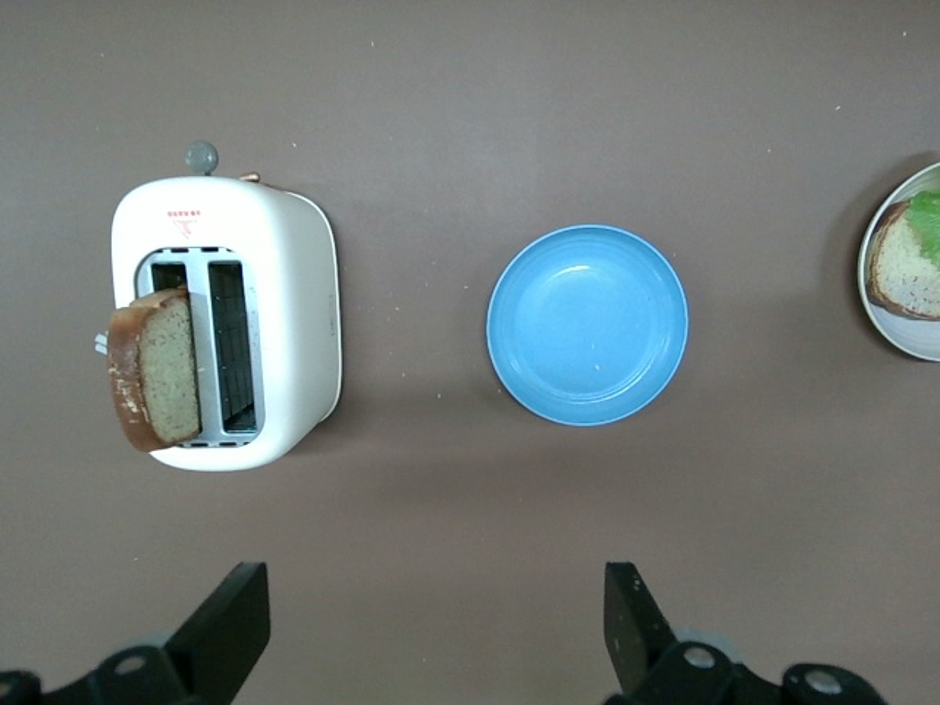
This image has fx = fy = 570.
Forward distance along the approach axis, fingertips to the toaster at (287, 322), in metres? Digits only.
0.268
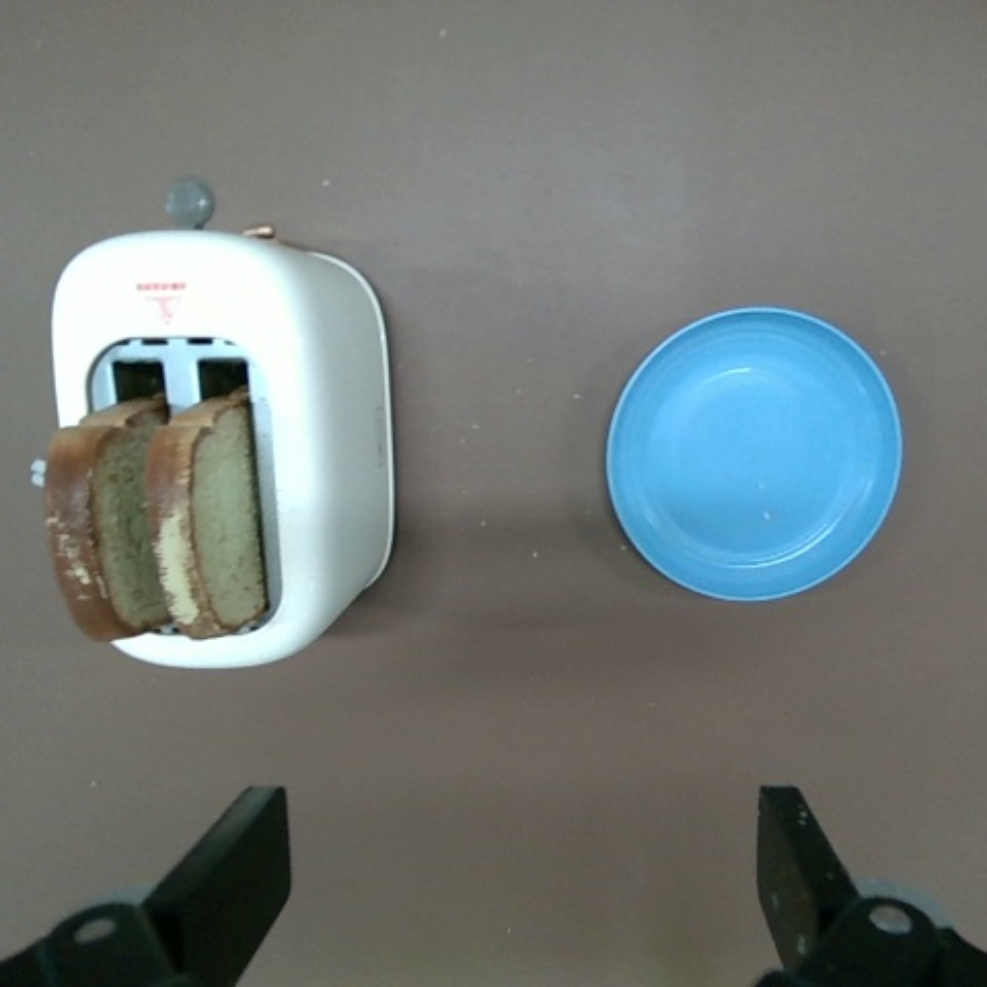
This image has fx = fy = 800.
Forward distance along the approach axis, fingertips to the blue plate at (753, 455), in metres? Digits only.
0.393
